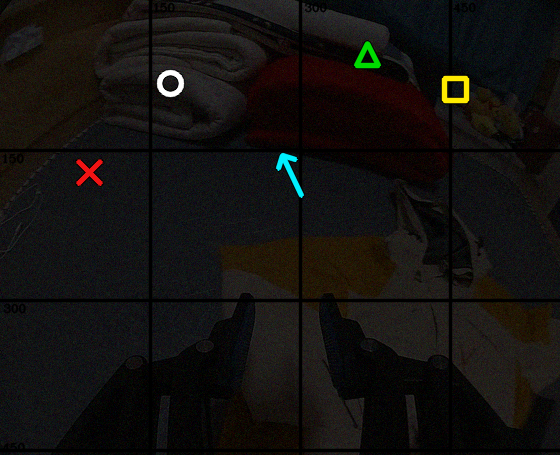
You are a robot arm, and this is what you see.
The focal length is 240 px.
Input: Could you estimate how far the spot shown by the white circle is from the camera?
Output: approximately 496mm
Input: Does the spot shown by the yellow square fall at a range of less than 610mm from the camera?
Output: no
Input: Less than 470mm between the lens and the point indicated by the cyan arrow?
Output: no
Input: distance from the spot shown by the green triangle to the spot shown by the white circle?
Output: approximately 512mm
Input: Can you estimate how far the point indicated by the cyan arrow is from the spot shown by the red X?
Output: approximately 537mm
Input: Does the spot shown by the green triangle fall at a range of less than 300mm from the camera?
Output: no
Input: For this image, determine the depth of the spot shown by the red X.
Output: approximately 489mm
